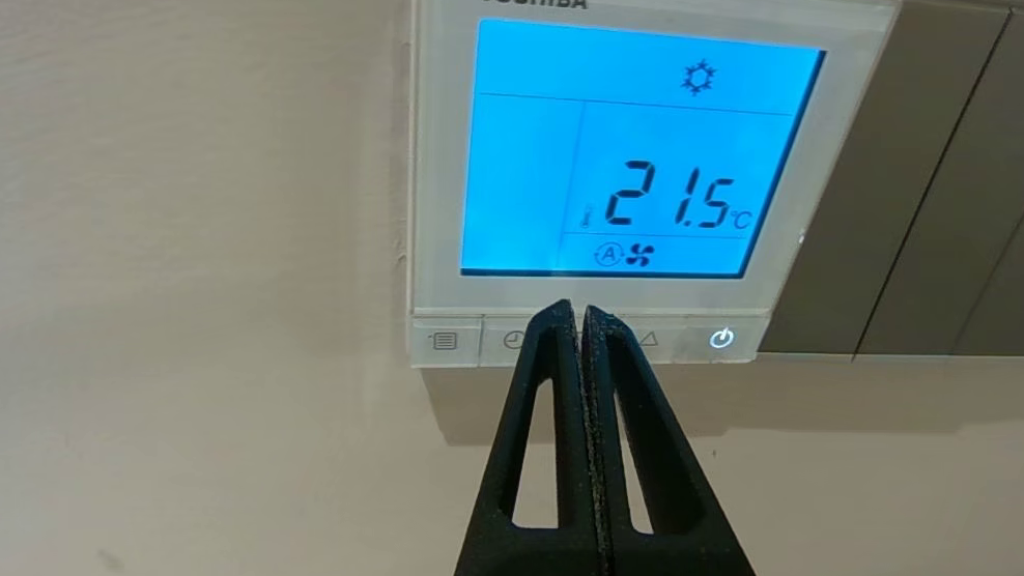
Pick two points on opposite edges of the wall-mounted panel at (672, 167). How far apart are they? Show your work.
Physical span ≈ 8.6 cm
Opposite edges: (408, 167), (833, 167)
Span in pixels = 833 − 408 = 425 px
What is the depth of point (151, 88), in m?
0.13
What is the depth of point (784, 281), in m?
0.15
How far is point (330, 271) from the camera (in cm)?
15.5
